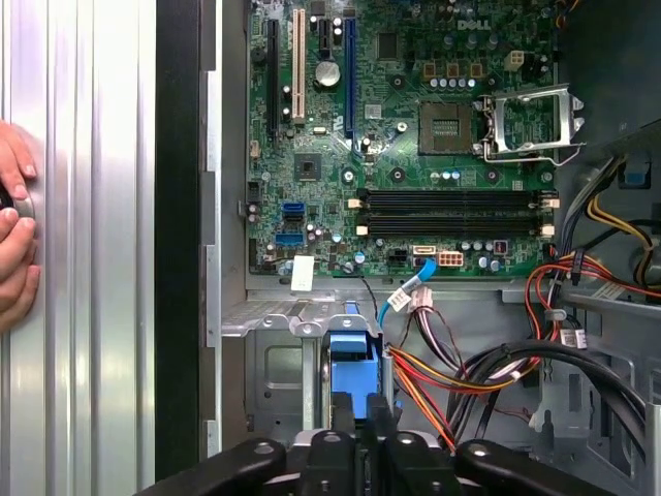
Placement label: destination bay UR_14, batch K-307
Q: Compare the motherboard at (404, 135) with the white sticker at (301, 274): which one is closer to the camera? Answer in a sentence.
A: Between the motherboard at (404, 135) and the white sticker at (301, 274), the one more in the foreground is the white sticker.
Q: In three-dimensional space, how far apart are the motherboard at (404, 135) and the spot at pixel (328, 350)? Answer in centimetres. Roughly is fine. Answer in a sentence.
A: The real-world distance between the motherboard at (404, 135) and the spot at pixel (328, 350) is approximately 20 centimeters.
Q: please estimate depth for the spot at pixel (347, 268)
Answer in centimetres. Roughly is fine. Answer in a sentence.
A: The range from the camera to the spot at pixel (347, 268) is 32 centimeters.
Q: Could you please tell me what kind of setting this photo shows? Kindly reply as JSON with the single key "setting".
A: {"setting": "inside of an open desktop computer case"}
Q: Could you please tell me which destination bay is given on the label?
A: The destination bay is UR_14.
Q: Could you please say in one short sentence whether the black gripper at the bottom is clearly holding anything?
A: The gripper does not clearly appear to be holding anything.
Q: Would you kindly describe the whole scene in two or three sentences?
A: The photo looks into an open metal case with a green circuit board at the top and bundles of coloured wires at the lower right. A black gripper reaches in from the bottom, near a bright blue plastic part. On the left, a person's fingers are visible over a ribbed silvery metal surface.
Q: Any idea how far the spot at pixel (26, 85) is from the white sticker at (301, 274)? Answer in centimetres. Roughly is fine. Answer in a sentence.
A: distance from the spot at pixel (26, 85) to the white sticker at (301, 274) is roughly 30 centimeters
